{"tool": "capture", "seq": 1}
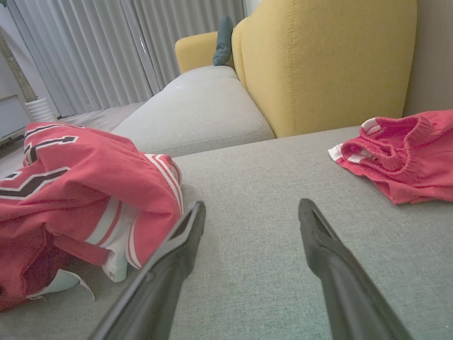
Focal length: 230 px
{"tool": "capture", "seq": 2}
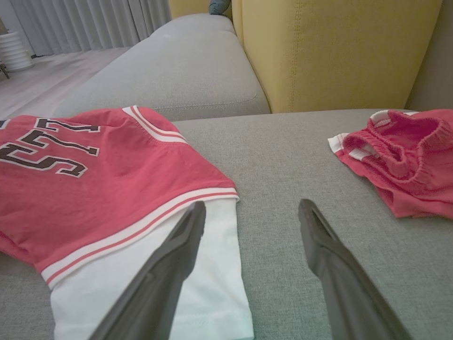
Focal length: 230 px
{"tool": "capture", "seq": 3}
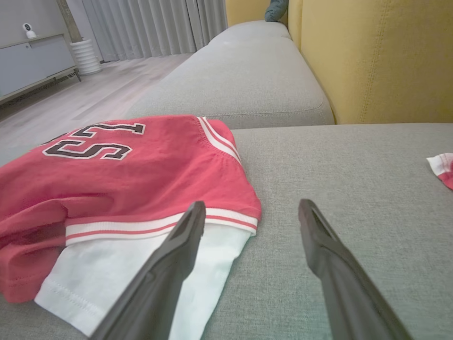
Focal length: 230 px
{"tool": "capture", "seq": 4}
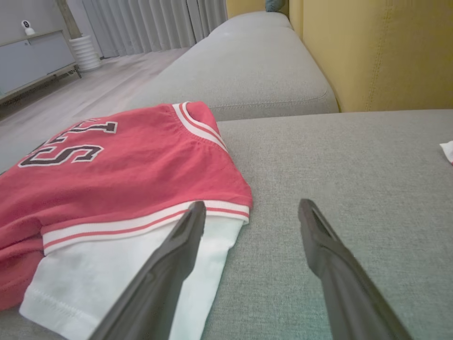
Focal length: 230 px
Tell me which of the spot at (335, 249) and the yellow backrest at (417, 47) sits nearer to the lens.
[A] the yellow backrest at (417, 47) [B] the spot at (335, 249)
[B] the spot at (335, 249)

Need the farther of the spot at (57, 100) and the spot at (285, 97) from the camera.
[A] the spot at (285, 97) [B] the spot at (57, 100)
[B] the spot at (57, 100)

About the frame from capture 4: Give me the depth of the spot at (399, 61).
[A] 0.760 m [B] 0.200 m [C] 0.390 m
[C] 0.390 m

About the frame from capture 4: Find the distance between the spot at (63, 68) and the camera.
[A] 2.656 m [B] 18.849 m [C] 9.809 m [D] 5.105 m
[A] 2.656 m

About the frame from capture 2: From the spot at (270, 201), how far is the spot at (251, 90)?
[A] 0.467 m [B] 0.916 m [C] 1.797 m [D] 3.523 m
[A] 0.467 m

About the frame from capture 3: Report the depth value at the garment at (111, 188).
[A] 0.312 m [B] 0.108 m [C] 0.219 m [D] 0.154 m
[C] 0.219 m

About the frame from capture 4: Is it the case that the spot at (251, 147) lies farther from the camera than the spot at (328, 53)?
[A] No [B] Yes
[A] No

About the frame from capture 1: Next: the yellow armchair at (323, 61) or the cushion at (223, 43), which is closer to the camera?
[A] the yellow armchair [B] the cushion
[A] the yellow armchair

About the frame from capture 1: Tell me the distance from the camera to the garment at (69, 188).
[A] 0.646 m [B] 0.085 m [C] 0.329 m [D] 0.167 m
[D] 0.167 m

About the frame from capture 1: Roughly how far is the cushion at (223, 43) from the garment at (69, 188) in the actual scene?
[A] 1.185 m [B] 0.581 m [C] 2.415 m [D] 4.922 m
[C] 2.415 m

